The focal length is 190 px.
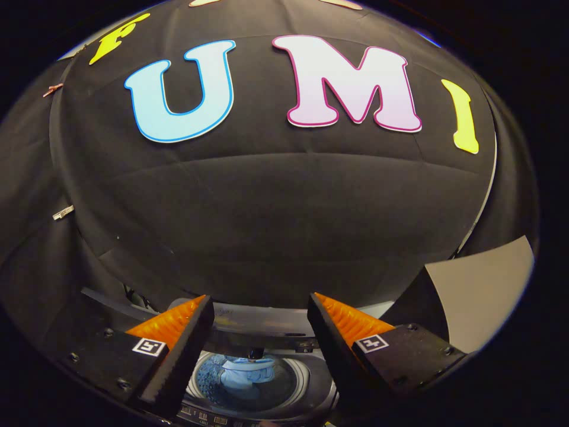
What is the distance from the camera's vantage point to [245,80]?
0.325 meters

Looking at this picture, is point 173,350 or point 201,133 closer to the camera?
point 173,350

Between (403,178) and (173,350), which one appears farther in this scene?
(403,178)

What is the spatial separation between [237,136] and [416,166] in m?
0.459

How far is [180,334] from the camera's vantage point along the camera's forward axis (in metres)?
0.074

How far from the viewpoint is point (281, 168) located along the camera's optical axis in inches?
17.16

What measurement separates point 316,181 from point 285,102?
0.723 ft

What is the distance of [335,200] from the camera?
475 mm

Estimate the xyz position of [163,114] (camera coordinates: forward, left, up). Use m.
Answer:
(0.353, 0.289, 0.292)

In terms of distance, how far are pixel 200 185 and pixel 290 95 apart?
333 mm

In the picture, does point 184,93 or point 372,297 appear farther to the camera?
point 372,297

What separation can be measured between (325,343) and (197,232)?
52.8 cm

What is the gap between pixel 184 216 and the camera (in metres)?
0.506

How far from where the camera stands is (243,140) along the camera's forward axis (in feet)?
1.319

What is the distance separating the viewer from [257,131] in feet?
1.286

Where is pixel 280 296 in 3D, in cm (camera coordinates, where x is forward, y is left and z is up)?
(69.6, 1.0, -36.9)

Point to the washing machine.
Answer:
(315, 385)

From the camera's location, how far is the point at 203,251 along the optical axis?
0.574m
